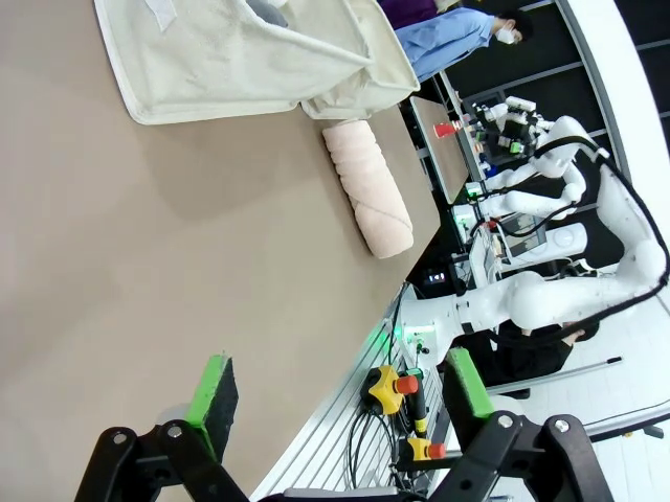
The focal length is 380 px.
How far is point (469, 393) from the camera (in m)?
0.112
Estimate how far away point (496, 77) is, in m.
3.920
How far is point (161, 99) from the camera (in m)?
0.268
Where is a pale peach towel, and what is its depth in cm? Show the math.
Position in the image: (382, 219)
Edge pixels: (344, 123), (396, 253)
Apparent size = sqrt((396 - 344)^2 + (253 - 123)^2) = 140 px
True size ≈ 20.9 cm
Depth = focal length * true size / apparent size = 380 * 20.9 / 140 = 56.7 cm
